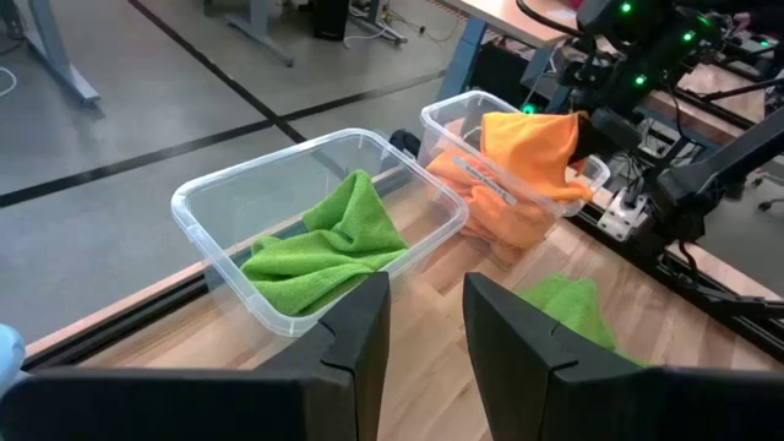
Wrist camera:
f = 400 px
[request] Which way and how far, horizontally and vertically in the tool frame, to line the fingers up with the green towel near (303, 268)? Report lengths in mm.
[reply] left by 97 mm, down by 111 mm
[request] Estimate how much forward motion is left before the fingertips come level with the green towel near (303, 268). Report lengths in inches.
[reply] 9.4 in
